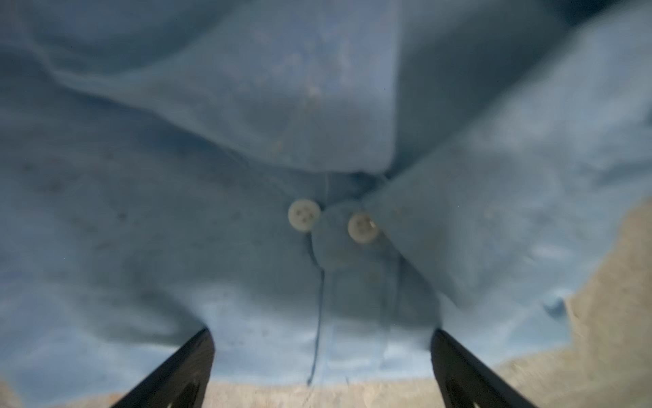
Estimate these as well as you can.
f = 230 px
* **object width the small button located at (304, 211):** 1.1 cm
